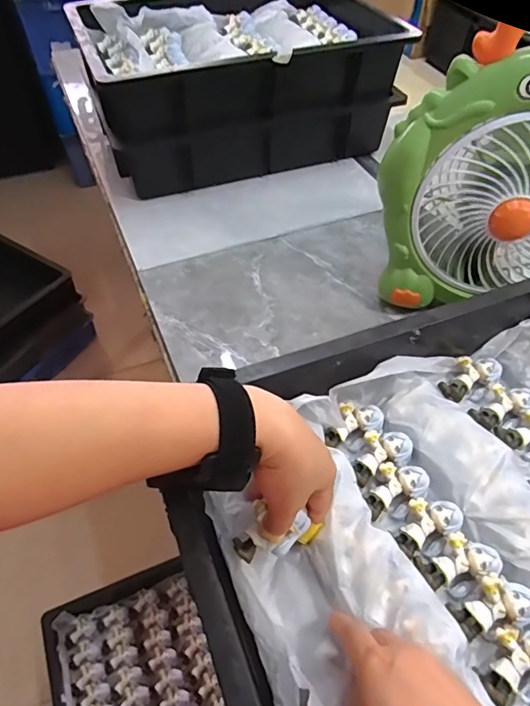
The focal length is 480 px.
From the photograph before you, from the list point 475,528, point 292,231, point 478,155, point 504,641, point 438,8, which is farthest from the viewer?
point 438,8

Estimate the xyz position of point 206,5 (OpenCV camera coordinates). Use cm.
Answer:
(-9.2, -54.1, 75.8)

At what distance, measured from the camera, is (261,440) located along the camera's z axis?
10.35 inches

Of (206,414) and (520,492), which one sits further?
(520,492)

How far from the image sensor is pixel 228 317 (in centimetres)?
54.6

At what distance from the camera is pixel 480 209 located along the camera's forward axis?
47.3 cm

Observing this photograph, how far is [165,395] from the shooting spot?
24.9 centimetres

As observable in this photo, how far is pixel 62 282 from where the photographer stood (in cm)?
140.3

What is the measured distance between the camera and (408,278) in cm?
52.7

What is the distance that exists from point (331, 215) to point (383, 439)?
1.220 ft

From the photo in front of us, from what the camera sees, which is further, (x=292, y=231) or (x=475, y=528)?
(x=292, y=231)

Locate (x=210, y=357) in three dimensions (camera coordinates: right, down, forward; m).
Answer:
(-0.059, 0.005, 0.510)

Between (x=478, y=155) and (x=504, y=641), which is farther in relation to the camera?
(x=478, y=155)

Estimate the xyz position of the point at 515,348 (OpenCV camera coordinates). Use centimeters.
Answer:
(25.6, -0.4, 49.5)

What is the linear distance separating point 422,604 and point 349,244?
443 mm

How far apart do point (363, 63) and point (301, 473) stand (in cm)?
59.5

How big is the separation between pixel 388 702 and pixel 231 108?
24.43 inches

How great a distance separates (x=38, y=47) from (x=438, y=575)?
2.194 meters

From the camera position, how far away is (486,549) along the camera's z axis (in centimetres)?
36.6

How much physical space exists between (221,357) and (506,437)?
28.5 cm

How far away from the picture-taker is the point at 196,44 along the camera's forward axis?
2.351ft

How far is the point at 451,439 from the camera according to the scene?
42.2cm

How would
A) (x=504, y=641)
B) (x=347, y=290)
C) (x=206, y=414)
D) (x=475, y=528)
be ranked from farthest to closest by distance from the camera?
(x=347, y=290), (x=475, y=528), (x=504, y=641), (x=206, y=414)
